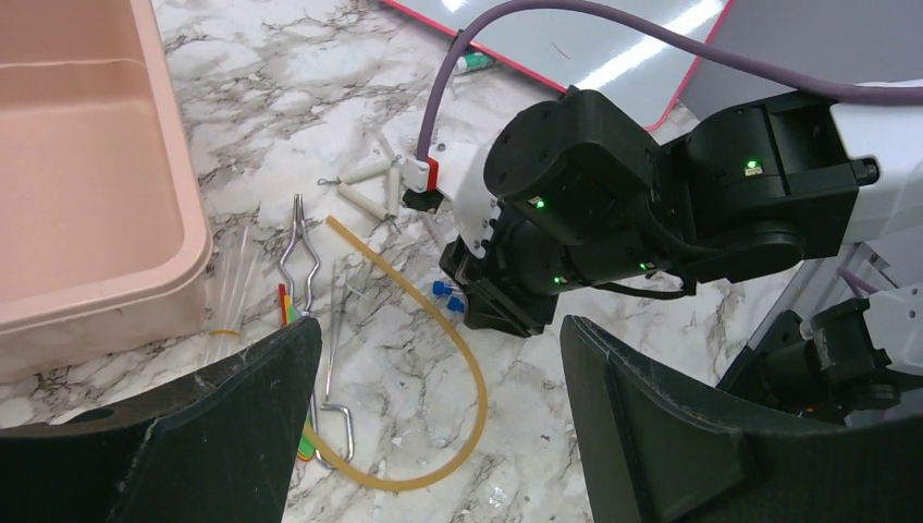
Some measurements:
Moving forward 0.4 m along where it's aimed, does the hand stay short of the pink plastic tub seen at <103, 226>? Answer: no
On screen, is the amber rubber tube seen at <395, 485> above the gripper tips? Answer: no
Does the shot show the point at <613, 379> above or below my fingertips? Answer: below
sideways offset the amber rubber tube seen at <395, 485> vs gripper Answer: left: 0.047 m
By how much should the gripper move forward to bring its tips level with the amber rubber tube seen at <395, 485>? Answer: approximately 0.024 m
